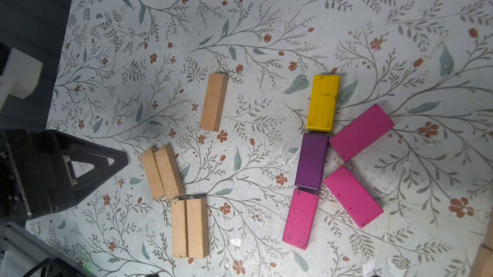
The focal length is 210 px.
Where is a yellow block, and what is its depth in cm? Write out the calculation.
Pixel: (322, 109)
Edges: (310, 101), (335, 104)
Size in pixels = √((335 − 310)² + (104 − 101)²) = 25 px
Real size ≈ 2.8 cm
Depth = focal length × real size ÷ size in pixels = 210 × 2.8 ÷ 25 = 23.5 cm
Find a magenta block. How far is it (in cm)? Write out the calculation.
Pixel: (374, 123)
Edges: (353, 121), (370, 144)
Size in pixels = √((370 − 353)² + (144 − 121)²) = 29 px
Real size ≈ 3.0 cm
Depth = focal length × real size ÷ size in pixels = 210 × 3.0 ÷ 29 = 21.7 cm
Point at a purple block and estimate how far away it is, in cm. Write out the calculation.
Pixel: (309, 171)
Edges: (299, 158), (324, 163)
Size in pixels = √((324 − 299)² + (163 − 158)²) = 25 px
Real size ≈ 2.8 cm
Depth = focal length × real size ÷ size in pixels = 210 × 2.8 ÷ 25 = 23.5 cm
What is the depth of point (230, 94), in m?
0.30
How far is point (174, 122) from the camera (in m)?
0.34
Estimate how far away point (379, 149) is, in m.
0.23
